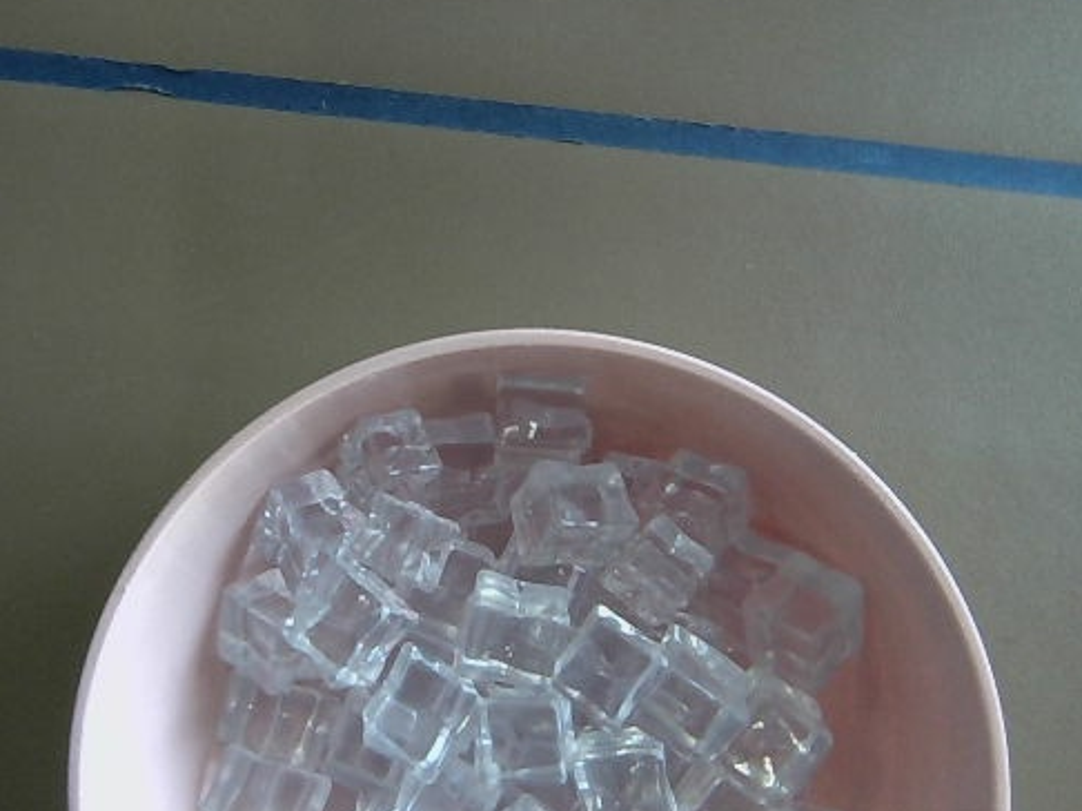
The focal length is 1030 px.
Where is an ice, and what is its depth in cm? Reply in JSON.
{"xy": [620, 767], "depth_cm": 25.7}
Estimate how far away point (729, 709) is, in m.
0.258
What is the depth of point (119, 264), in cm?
32.4
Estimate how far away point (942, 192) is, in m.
0.311
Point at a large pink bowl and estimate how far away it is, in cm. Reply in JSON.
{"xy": [918, 767], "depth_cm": 24.3}
